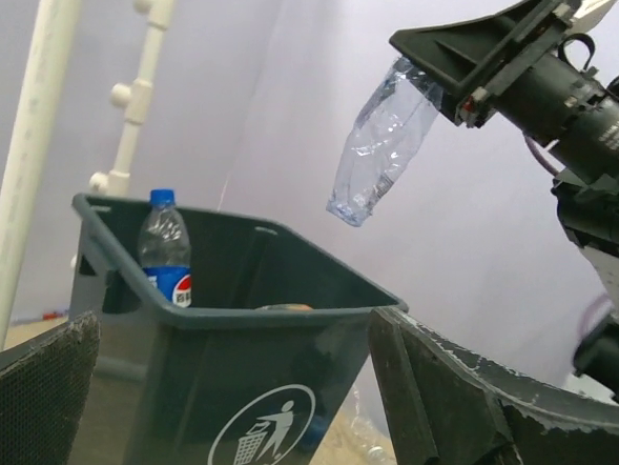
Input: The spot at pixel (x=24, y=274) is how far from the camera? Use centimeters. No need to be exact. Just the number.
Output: 77
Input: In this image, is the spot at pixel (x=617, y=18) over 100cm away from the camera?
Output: No
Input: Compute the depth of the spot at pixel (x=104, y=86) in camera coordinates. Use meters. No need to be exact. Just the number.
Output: 0.77
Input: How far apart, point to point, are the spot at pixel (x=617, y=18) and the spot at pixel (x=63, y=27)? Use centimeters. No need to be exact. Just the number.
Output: 78
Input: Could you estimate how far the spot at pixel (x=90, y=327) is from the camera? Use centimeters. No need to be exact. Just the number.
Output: 13
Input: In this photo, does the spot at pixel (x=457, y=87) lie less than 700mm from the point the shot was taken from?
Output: Yes
